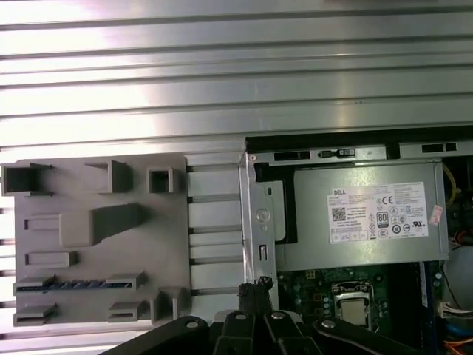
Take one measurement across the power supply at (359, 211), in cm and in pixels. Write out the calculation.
Physical span ~ 7.6 cm
Opposite edges: (356, 167), (363, 265)
Span in the image = sqrt((363 - 356)**2 + (265 - 167)**2) = 98 px
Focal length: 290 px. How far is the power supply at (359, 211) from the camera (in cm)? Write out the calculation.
Depth = focal length * physical span / span in the image = 290 * 7.6 / 98 = 22.5 cm
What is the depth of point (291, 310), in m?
0.36
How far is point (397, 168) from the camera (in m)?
0.23
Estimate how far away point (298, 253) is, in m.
0.22
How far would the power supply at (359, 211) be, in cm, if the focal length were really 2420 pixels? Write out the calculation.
Depth = focal length * physical span / span in the image = 2420 * 7.6 / 98 = 187.7 cm
